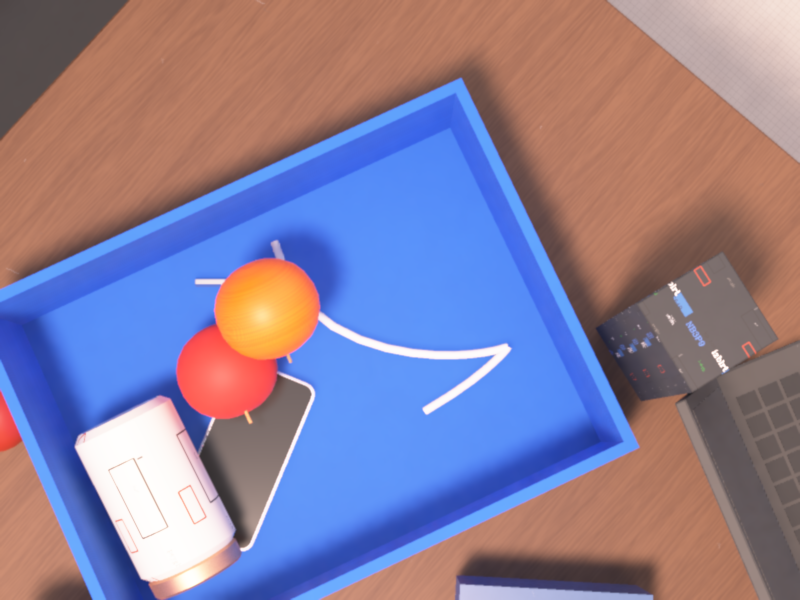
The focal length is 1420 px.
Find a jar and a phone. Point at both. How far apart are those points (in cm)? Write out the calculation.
Jar: at (159, 497), depth ≈ 104.5 cm
Phone: at (255, 454), depth ≈ 113.0 cm
Gap across the image ≈ 6.6 cm
Depth gap = 113.0 − 104.5 = 8.5 cm
Straight-line distance = √(gap across the image² + depth gap²) = √(6.6² + 8.5²) = 10.8 cm
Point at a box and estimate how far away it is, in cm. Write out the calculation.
Pixel: (687, 331)
Opposite edges: (659, 289), (714, 378)
Apparent span = √((714 − 659)² + (378 − 289)²) = 105 px
True span ≈ 7.0 cm
Depth = focal length × true span / apparent span = 1420 × 7.0 / 105 = 94.7 cm
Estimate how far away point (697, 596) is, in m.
1.13
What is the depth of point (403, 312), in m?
1.15
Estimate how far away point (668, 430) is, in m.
1.14
